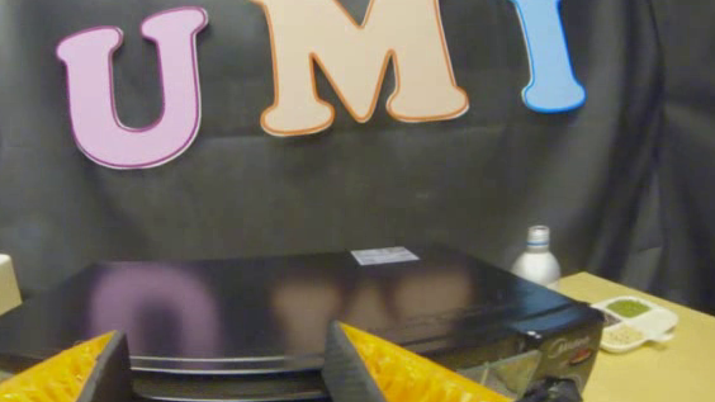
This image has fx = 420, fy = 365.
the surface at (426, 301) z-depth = 9.1 inches
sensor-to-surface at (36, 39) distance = 21.7 inches
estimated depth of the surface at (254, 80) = 24.2 inches
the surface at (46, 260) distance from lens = 23.3 inches
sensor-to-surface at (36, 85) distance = 22.0 inches
